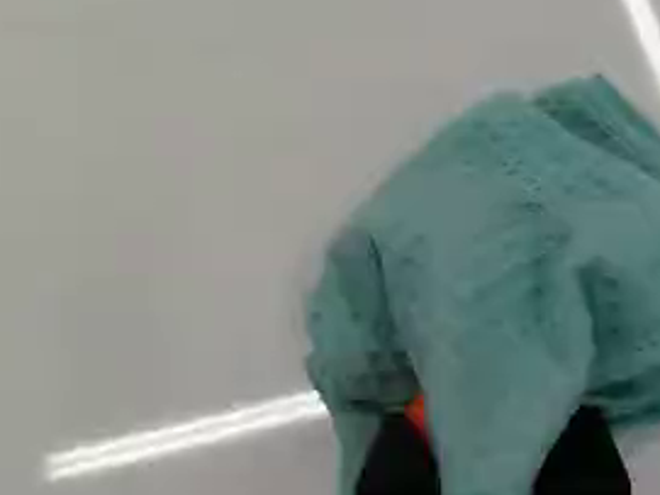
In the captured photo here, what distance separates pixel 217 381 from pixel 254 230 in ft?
0.208

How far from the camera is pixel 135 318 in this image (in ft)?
0.844

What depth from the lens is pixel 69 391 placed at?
0.252 meters

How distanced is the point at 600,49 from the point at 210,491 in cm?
24.2

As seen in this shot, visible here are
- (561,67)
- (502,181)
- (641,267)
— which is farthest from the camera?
(561,67)

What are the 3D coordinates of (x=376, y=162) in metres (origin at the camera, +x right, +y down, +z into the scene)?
(0.021, -0.036, 0.257)

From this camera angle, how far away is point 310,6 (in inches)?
12.00

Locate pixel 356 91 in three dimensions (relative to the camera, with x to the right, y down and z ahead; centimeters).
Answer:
(1.4, -7.0, 27.5)

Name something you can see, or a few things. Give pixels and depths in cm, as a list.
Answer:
- crumpled blue-green cloth towel [585,262]: 14.1 cm

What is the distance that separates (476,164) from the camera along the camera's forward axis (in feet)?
0.566

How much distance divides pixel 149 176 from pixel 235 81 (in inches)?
2.29

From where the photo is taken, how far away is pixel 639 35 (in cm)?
24.7

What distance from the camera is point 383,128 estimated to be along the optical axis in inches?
10.35

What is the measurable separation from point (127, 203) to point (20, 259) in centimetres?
4.9

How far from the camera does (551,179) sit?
16.3cm

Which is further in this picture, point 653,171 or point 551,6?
point 551,6

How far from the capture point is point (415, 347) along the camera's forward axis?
13.7 centimetres

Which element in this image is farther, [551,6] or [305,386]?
[551,6]
